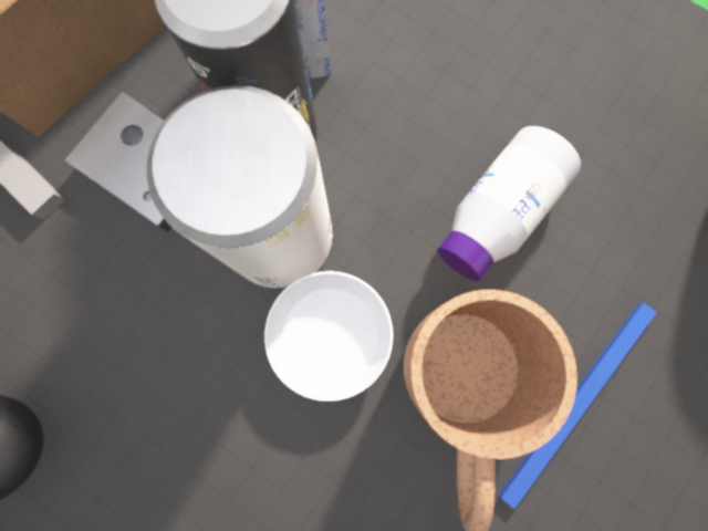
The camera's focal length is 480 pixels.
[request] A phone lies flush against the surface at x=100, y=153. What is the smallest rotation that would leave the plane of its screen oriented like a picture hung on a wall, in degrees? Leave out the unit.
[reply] 90
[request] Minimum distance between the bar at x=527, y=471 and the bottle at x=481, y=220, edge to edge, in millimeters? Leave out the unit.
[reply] 80
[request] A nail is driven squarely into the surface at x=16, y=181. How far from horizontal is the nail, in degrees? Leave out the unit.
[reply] 90
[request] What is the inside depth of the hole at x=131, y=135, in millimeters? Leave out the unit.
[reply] 14
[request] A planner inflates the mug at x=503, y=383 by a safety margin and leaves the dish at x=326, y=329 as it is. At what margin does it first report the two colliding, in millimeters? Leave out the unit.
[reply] 8
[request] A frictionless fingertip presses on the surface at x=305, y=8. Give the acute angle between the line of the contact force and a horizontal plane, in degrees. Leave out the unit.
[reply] 0
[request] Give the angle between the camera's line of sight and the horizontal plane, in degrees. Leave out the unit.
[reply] 80
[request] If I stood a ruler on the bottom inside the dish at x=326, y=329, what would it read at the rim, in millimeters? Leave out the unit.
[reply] 17
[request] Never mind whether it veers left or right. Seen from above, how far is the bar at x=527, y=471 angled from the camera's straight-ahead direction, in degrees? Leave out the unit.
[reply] 42
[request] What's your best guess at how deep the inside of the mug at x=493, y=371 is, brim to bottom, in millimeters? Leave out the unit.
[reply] 62
